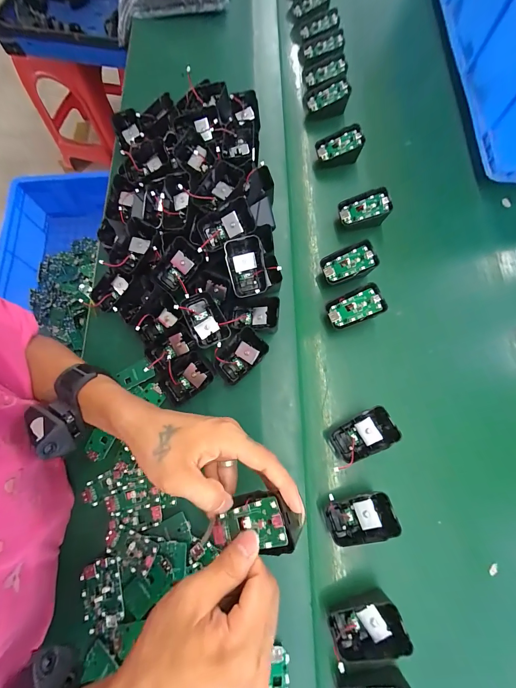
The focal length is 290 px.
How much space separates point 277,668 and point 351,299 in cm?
40.6

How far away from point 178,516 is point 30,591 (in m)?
0.141

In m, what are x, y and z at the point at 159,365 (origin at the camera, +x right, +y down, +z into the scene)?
(-0.131, 0.029, 0.379)

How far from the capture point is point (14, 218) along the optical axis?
775 millimetres

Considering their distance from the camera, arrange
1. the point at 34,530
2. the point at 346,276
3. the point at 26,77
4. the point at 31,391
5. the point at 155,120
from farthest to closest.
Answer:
the point at 26,77 > the point at 155,120 > the point at 346,276 > the point at 31,391 > the point at 34,530

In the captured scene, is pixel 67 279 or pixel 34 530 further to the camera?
pixel 67 279

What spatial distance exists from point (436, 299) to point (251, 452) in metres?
0.573

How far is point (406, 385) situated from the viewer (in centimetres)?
65.8

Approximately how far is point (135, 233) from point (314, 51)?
490 mm

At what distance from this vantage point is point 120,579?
12.00 inches

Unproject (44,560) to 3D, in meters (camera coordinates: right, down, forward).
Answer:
(-0.214, 0.216, 0.279)

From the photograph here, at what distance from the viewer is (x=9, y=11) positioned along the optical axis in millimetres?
882

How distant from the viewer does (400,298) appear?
67.5cm

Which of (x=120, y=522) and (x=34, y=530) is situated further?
(x=120, y=522)

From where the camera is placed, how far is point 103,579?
0.309 meters

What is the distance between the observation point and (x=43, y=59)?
96.6cm

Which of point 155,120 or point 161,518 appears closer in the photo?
point 161,518

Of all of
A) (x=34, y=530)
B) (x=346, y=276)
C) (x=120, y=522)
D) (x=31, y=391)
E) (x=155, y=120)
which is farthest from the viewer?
(x=155, y=120)

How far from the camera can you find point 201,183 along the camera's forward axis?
0.379 metres

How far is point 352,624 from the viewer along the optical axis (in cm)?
29.5

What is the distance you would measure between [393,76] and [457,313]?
439mm

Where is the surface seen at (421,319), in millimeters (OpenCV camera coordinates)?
(349, -51, 651)

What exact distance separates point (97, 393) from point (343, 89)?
591mm
